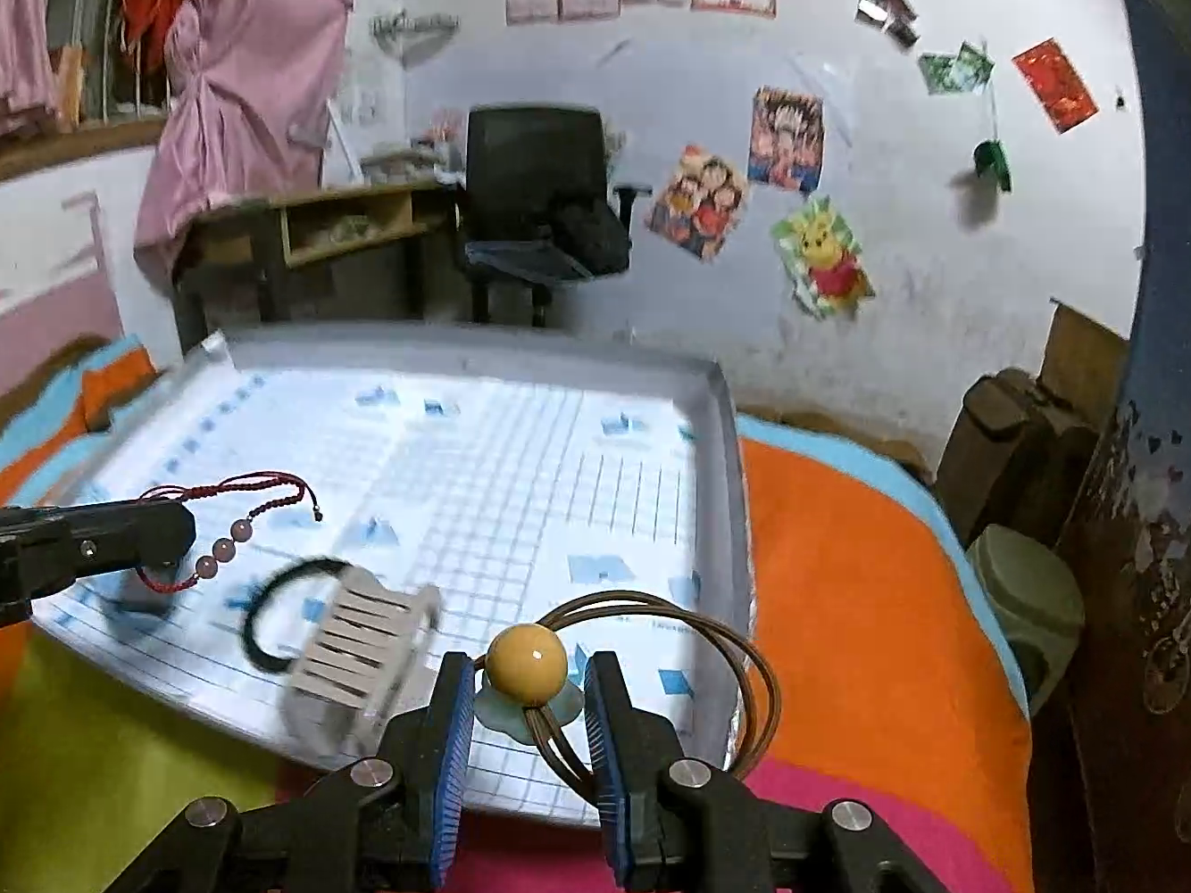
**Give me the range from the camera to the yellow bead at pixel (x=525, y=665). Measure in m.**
Depth: 0.109 metres.

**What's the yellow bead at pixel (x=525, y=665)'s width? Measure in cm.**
Looks like 1.7 centimetres.

